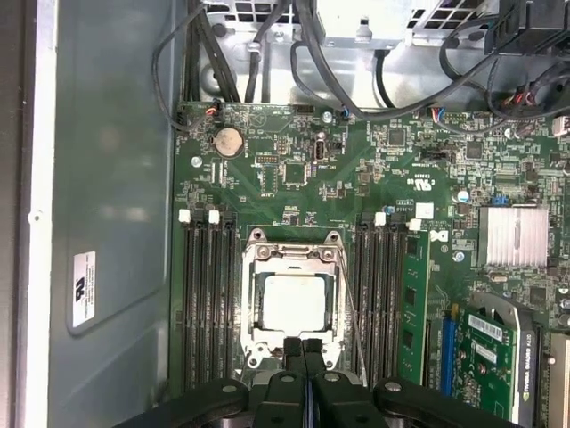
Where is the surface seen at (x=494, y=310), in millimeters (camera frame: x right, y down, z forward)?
(128, 56, 212)

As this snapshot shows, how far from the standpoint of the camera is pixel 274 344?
25.6 cm

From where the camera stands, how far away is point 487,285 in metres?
0.260

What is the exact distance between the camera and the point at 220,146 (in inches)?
9.96

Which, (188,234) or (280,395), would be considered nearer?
(280,395)

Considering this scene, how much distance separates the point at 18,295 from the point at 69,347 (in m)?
0.041

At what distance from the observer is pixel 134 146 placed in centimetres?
19.6

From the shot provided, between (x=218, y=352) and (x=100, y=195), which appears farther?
(x=218, y=352)

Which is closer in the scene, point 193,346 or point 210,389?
point 210,389

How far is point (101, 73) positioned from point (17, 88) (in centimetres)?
4.9

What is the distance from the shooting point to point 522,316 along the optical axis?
193 millimetres

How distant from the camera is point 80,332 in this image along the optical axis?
0.485 ft

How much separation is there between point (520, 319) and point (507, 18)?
16.7cm

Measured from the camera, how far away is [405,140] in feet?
0.851

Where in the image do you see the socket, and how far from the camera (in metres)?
[256,312], 0.257 metres

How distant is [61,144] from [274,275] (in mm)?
164

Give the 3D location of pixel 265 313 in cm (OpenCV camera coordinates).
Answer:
(-1.2, 6.8, 25.2)

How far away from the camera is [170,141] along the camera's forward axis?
0.826 ft
